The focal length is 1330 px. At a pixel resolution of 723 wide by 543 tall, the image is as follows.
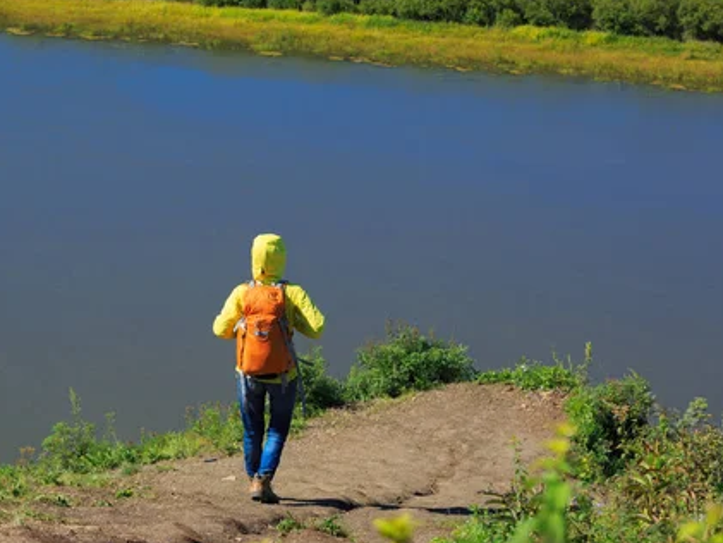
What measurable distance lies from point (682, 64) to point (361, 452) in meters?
24.3

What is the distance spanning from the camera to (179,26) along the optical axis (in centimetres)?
3299

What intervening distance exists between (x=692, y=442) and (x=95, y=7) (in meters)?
29.3

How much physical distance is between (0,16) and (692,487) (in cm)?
2938

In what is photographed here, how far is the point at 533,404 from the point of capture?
10696mm

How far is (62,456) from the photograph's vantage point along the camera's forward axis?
9054 mm

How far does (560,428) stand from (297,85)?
24040mm

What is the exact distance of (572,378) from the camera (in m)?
10.9

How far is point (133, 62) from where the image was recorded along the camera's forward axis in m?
27.8

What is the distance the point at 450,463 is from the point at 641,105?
1897 cm

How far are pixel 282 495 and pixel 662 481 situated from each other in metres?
2.56

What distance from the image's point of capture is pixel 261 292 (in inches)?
287

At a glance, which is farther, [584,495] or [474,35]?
[474,35]

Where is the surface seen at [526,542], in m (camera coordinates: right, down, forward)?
(0.31, 0.52, 2.55)

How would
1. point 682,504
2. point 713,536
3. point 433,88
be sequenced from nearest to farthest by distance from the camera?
point 713,536 < point 682,504 < point 433,88

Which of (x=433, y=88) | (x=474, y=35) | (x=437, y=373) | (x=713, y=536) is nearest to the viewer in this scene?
(x=713, y=536)

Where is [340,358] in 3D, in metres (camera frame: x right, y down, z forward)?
(-0.20, 0.83, 12.79)

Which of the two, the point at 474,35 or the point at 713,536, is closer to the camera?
the point at 713,536

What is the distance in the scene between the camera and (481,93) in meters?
27.1

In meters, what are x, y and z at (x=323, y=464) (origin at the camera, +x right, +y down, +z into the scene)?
(-0.26, 1.31, 9.03)

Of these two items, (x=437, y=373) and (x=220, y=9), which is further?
(x=220, y=9)

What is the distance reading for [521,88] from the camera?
2807cm

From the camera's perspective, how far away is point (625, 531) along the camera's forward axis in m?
5.81
